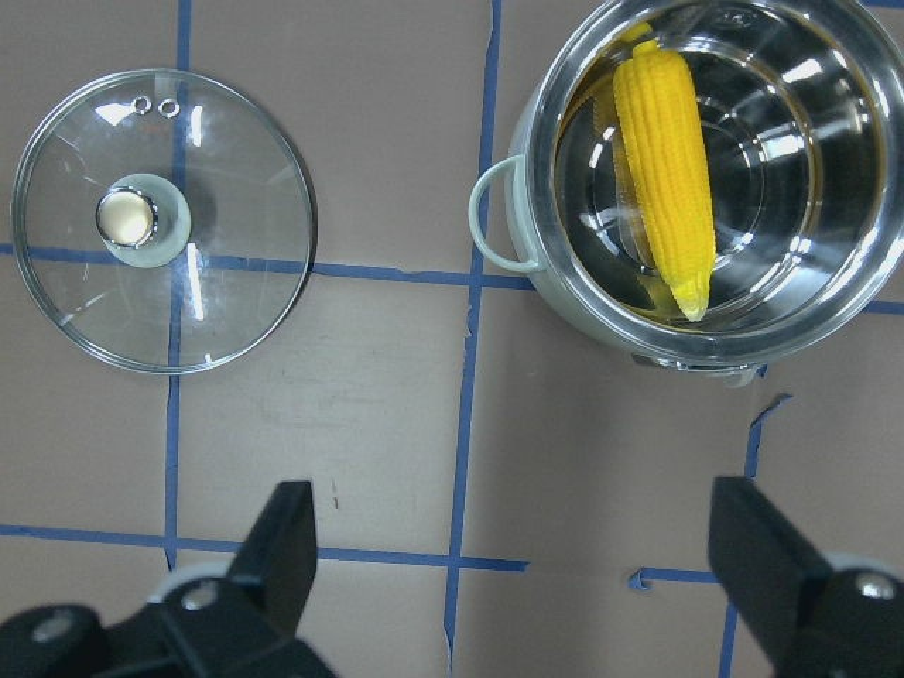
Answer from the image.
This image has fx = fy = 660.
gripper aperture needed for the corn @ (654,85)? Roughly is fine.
Close to 46 millimetres.
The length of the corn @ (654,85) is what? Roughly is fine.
183 millimetres, roughly.
